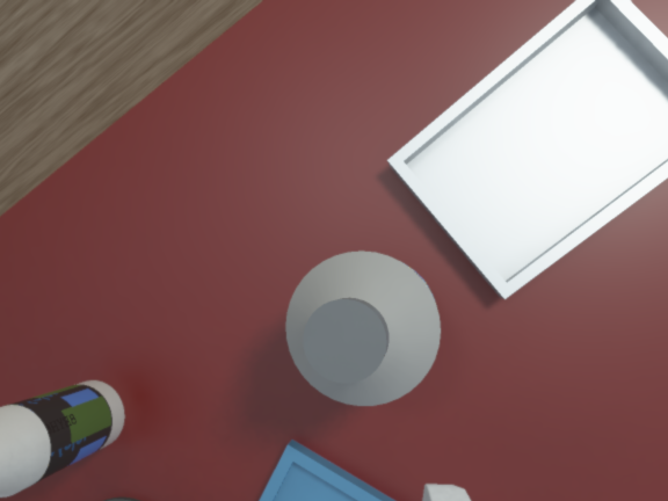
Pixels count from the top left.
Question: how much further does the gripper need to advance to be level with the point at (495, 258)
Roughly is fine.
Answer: 24cm.

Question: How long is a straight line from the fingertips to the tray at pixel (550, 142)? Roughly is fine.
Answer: 30cm.

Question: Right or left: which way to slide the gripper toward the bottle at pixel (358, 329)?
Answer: Right.

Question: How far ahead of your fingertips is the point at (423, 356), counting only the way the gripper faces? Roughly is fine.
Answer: 12cm.

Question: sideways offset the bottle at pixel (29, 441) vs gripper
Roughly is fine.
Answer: Left by 14cm.

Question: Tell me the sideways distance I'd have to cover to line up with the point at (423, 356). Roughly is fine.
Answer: Right by 7cm.

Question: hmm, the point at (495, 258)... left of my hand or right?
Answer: Right.

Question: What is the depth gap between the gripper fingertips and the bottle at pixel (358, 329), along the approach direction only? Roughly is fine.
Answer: 10cm.

